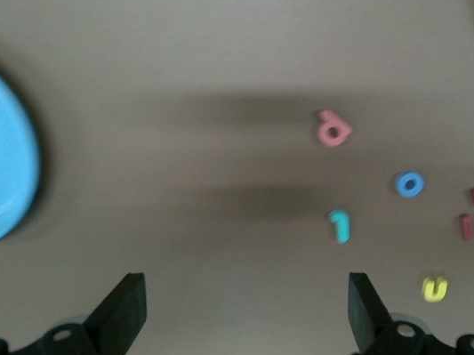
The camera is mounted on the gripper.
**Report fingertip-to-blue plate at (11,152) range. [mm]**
About 253 mm straight-line.

